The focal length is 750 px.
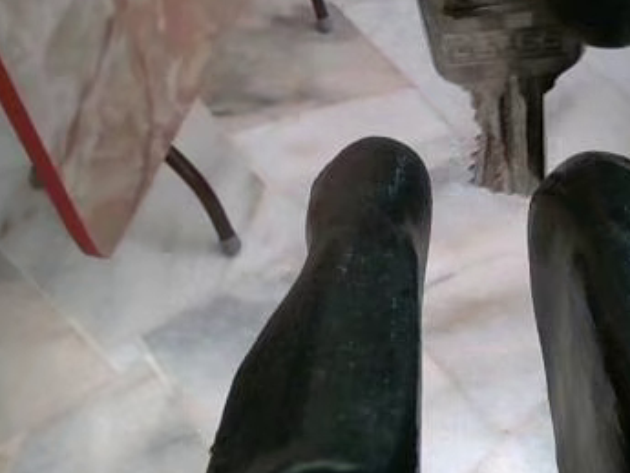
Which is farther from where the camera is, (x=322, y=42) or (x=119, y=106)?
(x=322, y=42)

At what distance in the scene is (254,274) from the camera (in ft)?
3.222

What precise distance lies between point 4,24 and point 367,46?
0.819 metres

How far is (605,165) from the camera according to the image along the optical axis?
0.096 metres

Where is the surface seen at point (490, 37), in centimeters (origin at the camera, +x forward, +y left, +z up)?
(8.6, -2.1, 2.4)

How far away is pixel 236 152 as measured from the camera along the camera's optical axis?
1093mm

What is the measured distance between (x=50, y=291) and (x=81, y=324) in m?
0.063

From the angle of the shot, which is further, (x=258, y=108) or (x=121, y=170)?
(x=258, y=108)

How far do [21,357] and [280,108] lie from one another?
48.8cm

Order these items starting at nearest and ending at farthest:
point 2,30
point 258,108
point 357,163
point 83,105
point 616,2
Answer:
point 616,2 < point 357,163 < point 2,30 < point 83,105 < point 258,108

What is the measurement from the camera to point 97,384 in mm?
902

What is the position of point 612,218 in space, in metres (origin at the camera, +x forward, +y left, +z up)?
(0.081, -0.034, 0.002)

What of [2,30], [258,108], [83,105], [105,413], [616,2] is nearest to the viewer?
[616,2]

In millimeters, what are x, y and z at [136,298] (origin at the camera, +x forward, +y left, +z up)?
(959, 215, -72)

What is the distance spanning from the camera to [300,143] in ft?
3.630

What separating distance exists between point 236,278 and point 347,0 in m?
0.590

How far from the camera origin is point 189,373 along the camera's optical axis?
2.983ft

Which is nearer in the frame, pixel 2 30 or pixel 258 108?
pixel 2 30

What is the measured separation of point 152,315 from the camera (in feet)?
3.109

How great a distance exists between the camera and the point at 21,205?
1030 millimetres

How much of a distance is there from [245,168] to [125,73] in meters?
0.425

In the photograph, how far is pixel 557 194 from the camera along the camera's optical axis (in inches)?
3.62

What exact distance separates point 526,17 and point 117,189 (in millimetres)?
645
